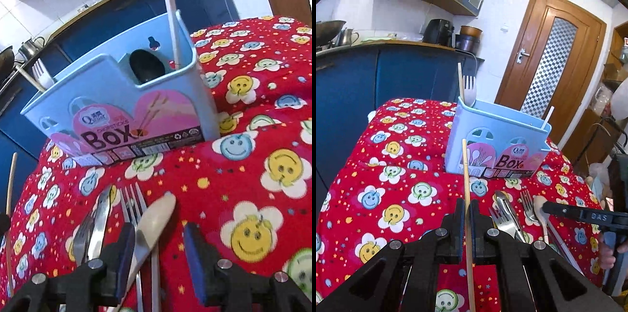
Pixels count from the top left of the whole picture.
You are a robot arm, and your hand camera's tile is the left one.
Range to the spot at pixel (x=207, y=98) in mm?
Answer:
151
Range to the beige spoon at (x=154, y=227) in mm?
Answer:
126
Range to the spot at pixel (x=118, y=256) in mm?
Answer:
83
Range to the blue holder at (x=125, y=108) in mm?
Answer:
152
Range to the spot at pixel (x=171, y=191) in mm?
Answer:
150
